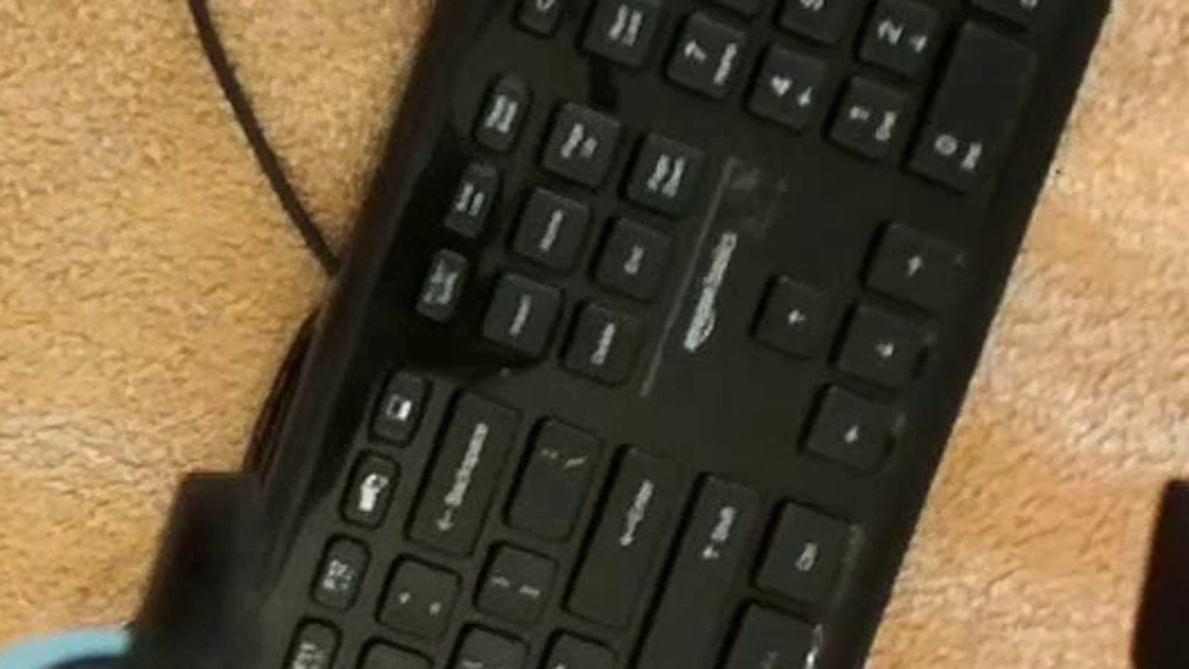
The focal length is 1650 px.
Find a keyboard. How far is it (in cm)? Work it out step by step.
Pixel: (624, 390)
Edges: (375, 182), (961, 404)
Apparent size = sqrt((961 - 375)^2 + (404 - 182)^2) = 627 px
Physical size ≈ 13.7 cm
Depth = focal length * physical size / apparent size = 1650 * 13.7 / 627 = 36.1 cm
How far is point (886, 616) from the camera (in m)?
0.38
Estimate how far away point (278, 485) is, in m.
0.35
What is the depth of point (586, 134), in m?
0.35
